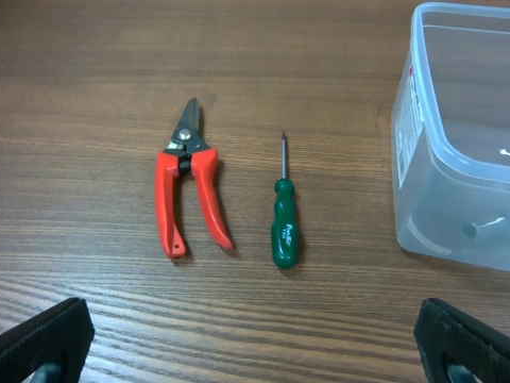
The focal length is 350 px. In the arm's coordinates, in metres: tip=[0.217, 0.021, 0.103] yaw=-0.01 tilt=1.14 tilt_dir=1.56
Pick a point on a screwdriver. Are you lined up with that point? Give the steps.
Screwdriver: pixel (285, 228)
Going straight down, the gripper lands: below the image
Error right in the image ≈ 0.019 m
Error up in the image ≈ 0.095 m
Image right, in the arm's axes = (cos(yaw), sin(yaw)) = (cos(-0.01), sin(-0.01)) = (1.000, -0.010)
Image up, in the arm's axes = (-sin(yaw), cos(yaw)) = (0.010, 1.000)
Move = error right * image right + error up * image up = 0.019 * (1.000, -0.010) + 0.095 * (0.010, 1.000) = (0.020, 0.095) m
Goal = tip + move = (0.217, 0.021) + (0.020, 0.095) = (0.237, 0.116) m
Distance to move = sqrt(0.020^2 + 0.095^2) = 0.097 m
Lined up (within 0.02 m)? 0.097 >= 0.02, so no
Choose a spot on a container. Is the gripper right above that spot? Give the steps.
Container: pixel (495, 99)
Going straight down, the gripper lands: below the image
Error right in the image ≈ 0.214 m
Error up in the image ≈ 0.227 m
Image right, in the arm's axes = (cos(yaw), sin(yaw)) = (cos(-0.01), sin(-0.01)) = (1.000, -0.010)
Image up, in the arm's axes = (-sin(yaw), cos(yaw)) = (0.010, 1.000)
Move = error right * image right + error up * image up = 0.214 * (1.000, -0.010) + 0.227 * (0.010, 1.000) = (0.216, 0.225) m
Goal = tip + move = (0.217, 0.021) + (0.216, 0.225) = (0.433, 0.246) m
Distance to move = sqrt(0.216^2 + 0.225^2) = 0.312 m
Lined up (within 0.02 m)? 0.312 >= 0.02, so no
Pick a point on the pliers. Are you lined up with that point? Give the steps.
Pliers: pixel (188, 155)
Going straight down, the gripper lands: below the image
Error right in the image ≈ -0.058 m
Error up in the image ≈ 0.171 m
Image right, in the arm's axes = (cos(yaw), sin(yaw)) = (cos(-0.01), sin(-0.01)) = (1.000, -0.010)
Image up, in the arm's axes = (-sin(yaw), cos(yaw)) = (0.010, 1.000)
Move = error right * image right + error up * image up = -0.058 * (1.000, -0.010) + 0.171 * (0.010, 1.000) = (-0.056, 0.172) m
Goal = tip + move = (0.217, 0.021) + (-0.056, 0.172) = (0.161, 0.193) m
Distance to move = sqrt((-0.056)^2 + 0.172^2) = 0.181 m
Lined up (within 0.02 m)? 0.181 >= 0.02, so no
